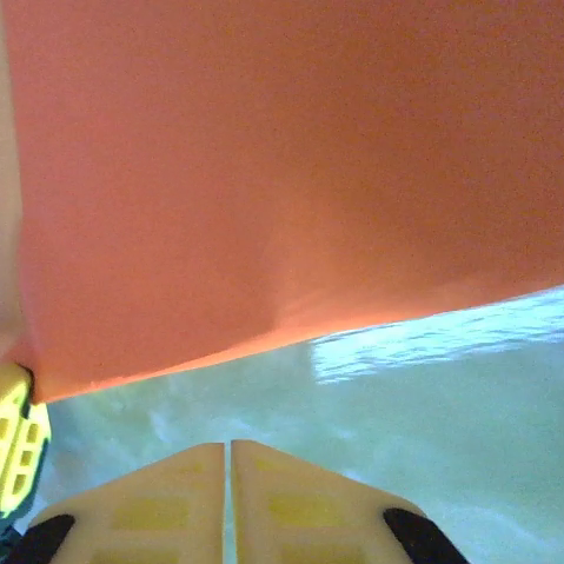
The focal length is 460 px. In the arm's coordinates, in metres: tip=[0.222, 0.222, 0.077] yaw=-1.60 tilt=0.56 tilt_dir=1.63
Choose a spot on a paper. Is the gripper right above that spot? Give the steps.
Paper: pixel (287, 177)
Spot straight below the gripper: (334, 321)
Error right in the picture ≈ -0.016 m
Error up in the picture ≈ 0.043 m
Picture right, in the arm's axes = (cos(yaw), sin(yaw)) = (cos(-1.60), sin(-1.60)) = (-0.029, -1.000)
Picture up, in the arm's axes = (-sin(yaw), cos(yaw)) = (1.000, -0.029)
Move = error right × picture right + error up × picture up = -0.016 × (-0.029, -1.000) + 0.043 × (1.000, -0.029) = (0.043, 0.015) m
New position = tip + move = (0.222, 0.222) + (0.043, 0.015) = (0.265, 0.237) m
Distance to move = √(0.043² + 0.015²) = 0.046 m
Lined up (within 0.02 m)? 0.046 ≥ 0.02, so no
